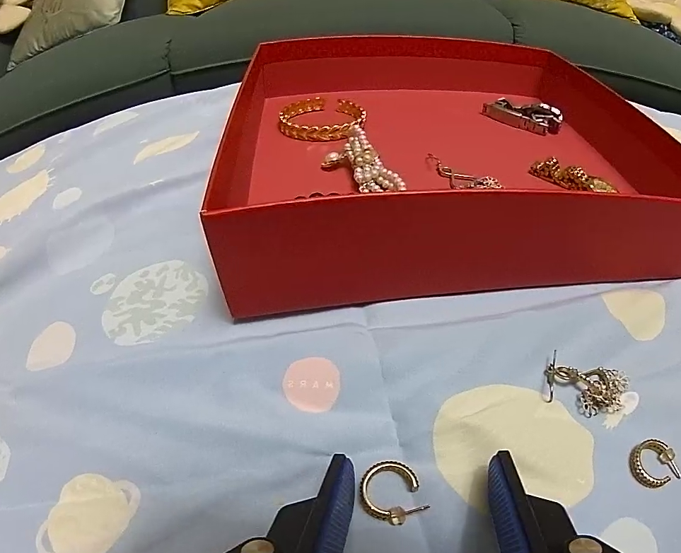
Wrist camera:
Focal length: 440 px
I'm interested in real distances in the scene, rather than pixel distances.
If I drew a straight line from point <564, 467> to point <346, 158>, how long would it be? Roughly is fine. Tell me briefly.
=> The distance from point <564, 467> to point <346, 158> is 19 cm.
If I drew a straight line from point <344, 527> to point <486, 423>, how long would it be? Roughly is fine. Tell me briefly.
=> The distance from point <344, 527> to point <486, 423> is 6 cm.
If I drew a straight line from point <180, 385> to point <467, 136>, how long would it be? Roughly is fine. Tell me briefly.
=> The distance from point <180, 385> to point <467, 136> is 23 cm.
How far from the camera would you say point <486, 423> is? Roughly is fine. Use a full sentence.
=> Seen from the camera, point <486, 423> lies at a depth of 13 cm.
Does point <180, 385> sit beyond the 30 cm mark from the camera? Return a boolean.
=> False
